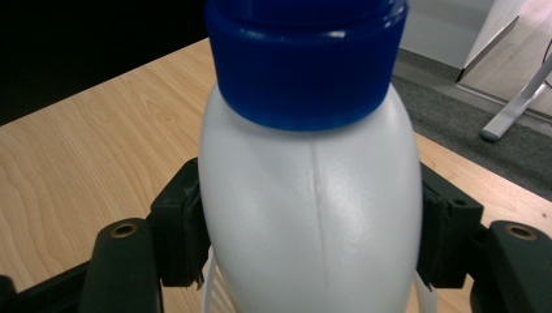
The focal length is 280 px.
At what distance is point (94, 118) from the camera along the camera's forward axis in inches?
15.71

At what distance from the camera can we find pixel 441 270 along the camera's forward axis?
71 millimetres

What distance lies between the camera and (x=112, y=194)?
30.6 cm

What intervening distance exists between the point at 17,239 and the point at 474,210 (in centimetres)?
37.5

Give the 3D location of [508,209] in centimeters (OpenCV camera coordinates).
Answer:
(22.1, 4.9, 26.5)

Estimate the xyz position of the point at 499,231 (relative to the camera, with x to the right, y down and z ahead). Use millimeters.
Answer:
(49, 16, 62)

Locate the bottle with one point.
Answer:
[313,209]

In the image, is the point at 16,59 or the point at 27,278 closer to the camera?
the point at 27,278

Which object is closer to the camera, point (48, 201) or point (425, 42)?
point (48, 201)

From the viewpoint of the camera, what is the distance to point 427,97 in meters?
1.31

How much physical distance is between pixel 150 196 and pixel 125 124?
0.14m

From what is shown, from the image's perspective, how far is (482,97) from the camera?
1.28m

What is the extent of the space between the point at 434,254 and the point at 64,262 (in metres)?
0.31

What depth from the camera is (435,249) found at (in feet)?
0.23

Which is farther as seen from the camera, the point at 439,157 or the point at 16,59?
the point at 16,59

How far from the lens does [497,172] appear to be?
101.0 centimetres

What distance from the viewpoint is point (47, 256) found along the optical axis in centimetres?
26.4
